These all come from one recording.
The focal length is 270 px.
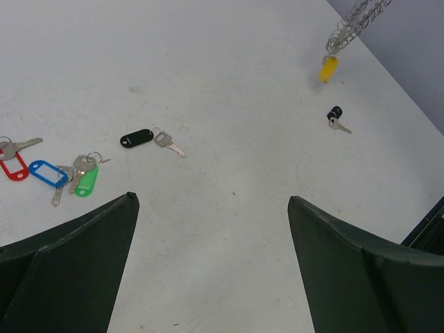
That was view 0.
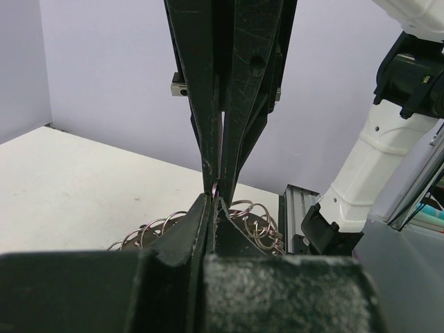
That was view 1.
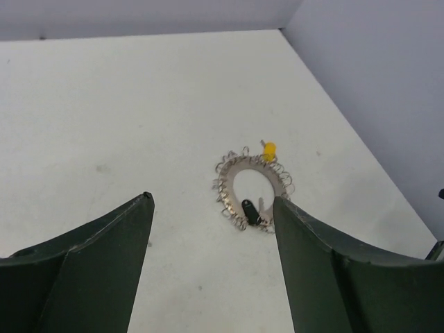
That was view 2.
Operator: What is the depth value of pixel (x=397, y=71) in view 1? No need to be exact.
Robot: Pixel (x=397, y=71) in view 1 sits about 334 millimetres away.
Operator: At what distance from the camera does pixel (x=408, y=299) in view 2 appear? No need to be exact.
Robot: Depth: 46 millimetres.
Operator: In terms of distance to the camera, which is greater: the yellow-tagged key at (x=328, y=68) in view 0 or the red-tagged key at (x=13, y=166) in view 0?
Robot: The yellow-tagged key is the farther one.
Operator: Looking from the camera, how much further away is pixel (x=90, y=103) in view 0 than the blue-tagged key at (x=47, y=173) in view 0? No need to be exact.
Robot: The gap is 61 millimetres.
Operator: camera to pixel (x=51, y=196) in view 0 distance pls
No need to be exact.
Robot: 327 millimetres or so.
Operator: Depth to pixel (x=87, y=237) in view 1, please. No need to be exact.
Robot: It's roughly 484 millimetres from the lens.
